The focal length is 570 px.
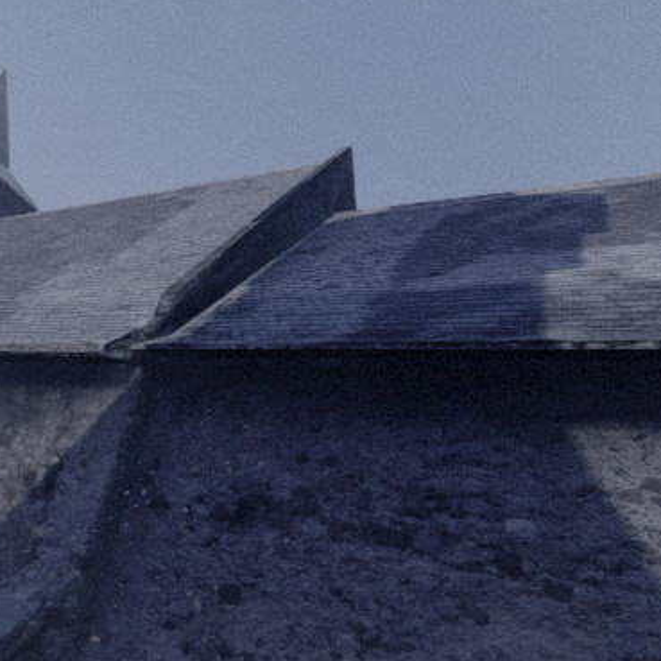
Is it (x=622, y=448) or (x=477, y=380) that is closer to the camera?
(x=622, y=448)

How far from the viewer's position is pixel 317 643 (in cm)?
430

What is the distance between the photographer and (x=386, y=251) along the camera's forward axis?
793 cm

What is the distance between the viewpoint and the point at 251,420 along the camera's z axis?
17.7 ft

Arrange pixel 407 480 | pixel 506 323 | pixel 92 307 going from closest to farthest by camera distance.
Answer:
pixel 407 480 → pixel 506 323 → pixel 92 307

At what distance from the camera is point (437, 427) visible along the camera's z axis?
4.78 metres

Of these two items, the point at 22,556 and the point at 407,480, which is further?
the point at 22,556

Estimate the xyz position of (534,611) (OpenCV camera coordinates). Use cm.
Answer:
(136, 192, 399)

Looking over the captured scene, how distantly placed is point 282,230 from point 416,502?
5450mm

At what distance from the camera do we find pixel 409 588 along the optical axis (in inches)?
169

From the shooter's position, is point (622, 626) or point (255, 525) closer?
point (622, 626)

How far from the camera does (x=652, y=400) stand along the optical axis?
438 centimetres

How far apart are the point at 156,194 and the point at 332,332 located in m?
9.33

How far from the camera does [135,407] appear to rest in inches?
221

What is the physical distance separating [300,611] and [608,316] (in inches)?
134

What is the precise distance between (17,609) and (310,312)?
3914 millimetres

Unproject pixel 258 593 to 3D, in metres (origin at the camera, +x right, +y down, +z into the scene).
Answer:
(-0.61, 2.20, 4.62)

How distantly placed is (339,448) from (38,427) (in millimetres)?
3336

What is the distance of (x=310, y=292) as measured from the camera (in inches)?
267

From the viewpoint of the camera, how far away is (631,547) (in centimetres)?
401

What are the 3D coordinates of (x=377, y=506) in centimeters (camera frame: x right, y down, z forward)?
(36, 143, 465)

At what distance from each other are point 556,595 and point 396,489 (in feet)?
4.23

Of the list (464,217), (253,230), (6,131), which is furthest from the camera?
(6,131)
